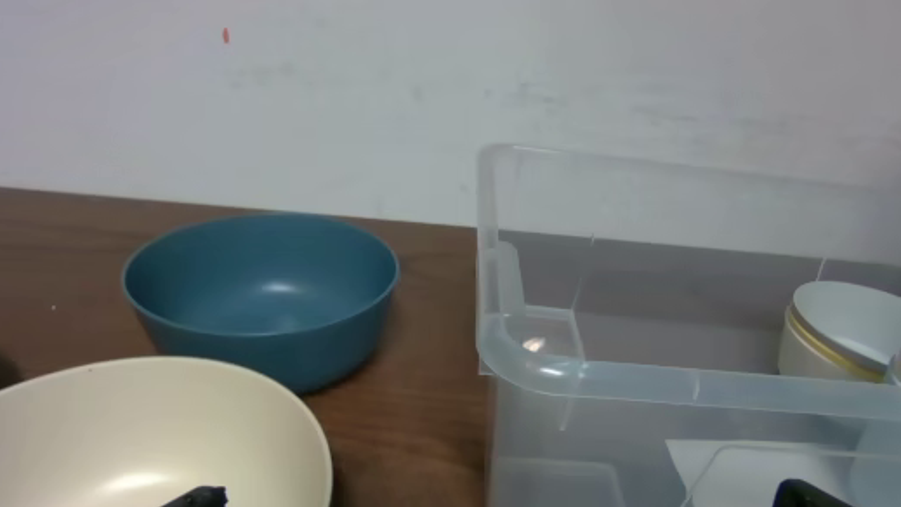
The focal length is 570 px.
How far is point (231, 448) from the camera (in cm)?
27.7
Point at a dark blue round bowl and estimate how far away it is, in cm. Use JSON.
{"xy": [259, 289], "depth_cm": 43.6}
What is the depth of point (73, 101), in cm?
53.0
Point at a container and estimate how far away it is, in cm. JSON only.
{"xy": [648, 259], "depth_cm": 45.7}
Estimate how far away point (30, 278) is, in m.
0.434
